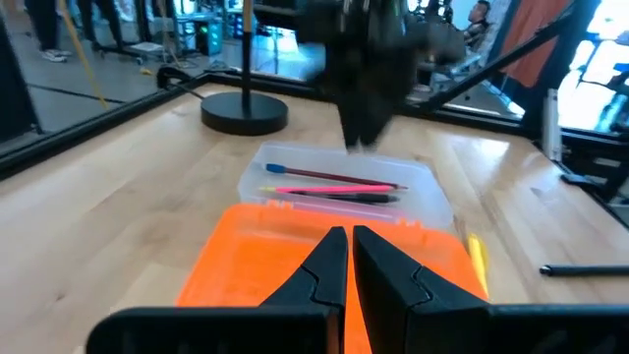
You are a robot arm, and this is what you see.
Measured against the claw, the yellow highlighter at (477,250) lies right.
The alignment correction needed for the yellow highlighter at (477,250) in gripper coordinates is 0.154 m to the right and 0.124 m down.
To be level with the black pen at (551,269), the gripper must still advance 0.173 m.
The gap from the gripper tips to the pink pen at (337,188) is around 0.282 m.
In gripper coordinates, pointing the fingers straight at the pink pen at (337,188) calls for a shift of 0.014 m to the right and 0.087 m down.
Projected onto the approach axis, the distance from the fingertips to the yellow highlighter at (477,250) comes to 0.186 m.
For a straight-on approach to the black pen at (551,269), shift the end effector 0.227 m to the right and 0.139 m down.
